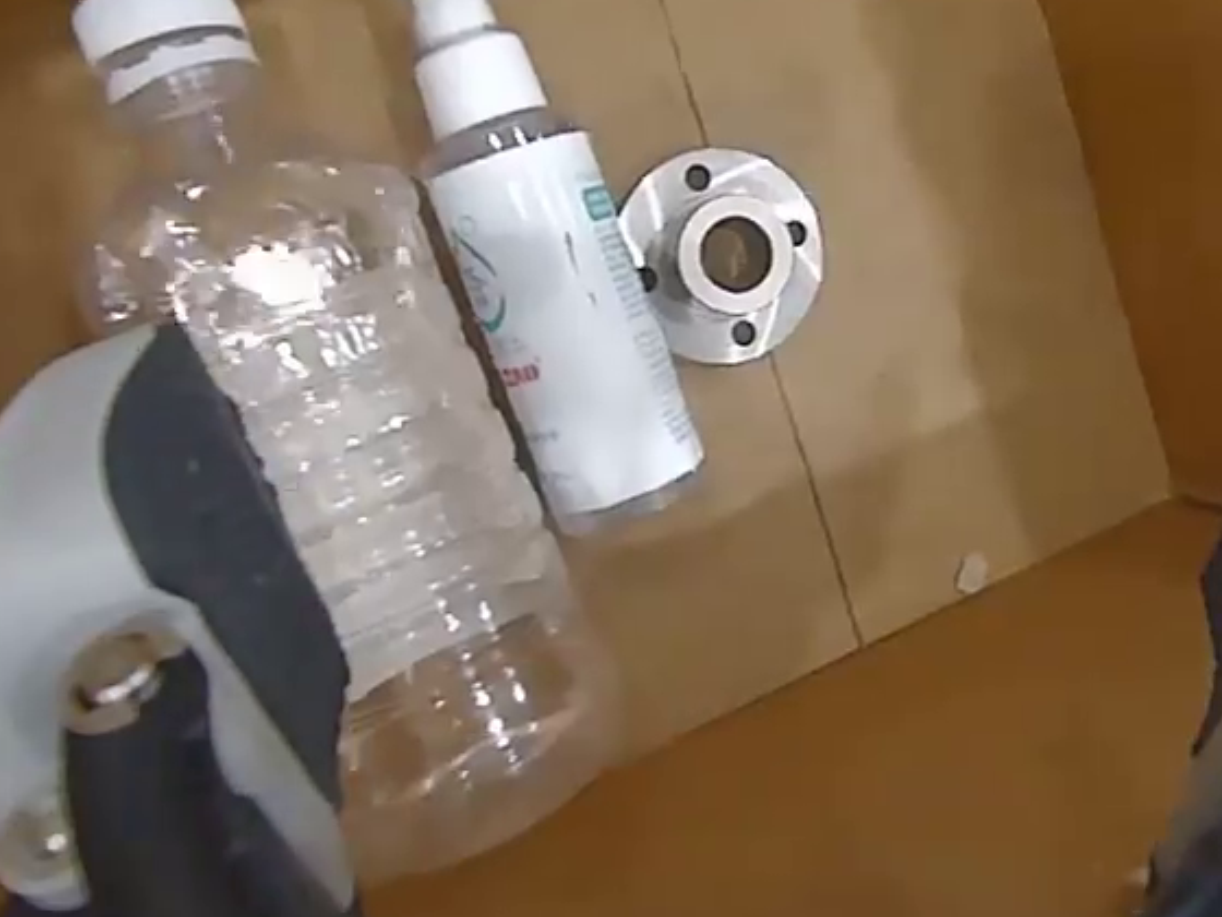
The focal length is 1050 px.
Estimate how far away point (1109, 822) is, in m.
0.20
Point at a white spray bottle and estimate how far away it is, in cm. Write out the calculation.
Pixel: (518, 195)
Endpoints: (454, 255), (609, 196)
Span in the image = √((609 - 454)² + (255 - 196)²) = 166 px
True span ≈ 3.7 cm
Depth = focal length · true span / span in the image = 1050 · 3.7 / 166 = 23.4 cm
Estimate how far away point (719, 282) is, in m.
0.27
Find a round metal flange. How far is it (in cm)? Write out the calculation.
Pixel: (723, 228)
Endpoints: (694, 149), (767, 352)
Span in the image = √((767 - 694)² + (352 - 149)²) = 216 px
True span ≈ 5.6 cm
Depth = focal length · true span / span in the image = 1050 · 5.6 / 216 = 27.2 cm
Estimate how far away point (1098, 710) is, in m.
0.23
